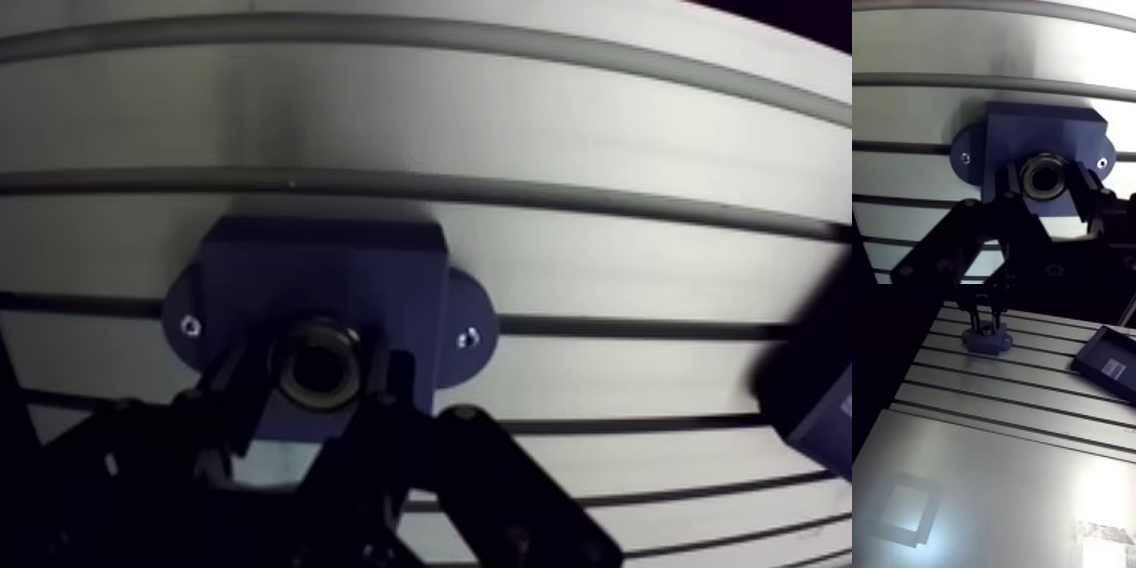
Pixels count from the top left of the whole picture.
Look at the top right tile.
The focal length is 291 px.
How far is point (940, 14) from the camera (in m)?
0.158
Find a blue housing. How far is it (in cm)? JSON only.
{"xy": [1047, 127], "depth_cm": 17.1}
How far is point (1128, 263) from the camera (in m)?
0.079
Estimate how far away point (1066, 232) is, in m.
0.250
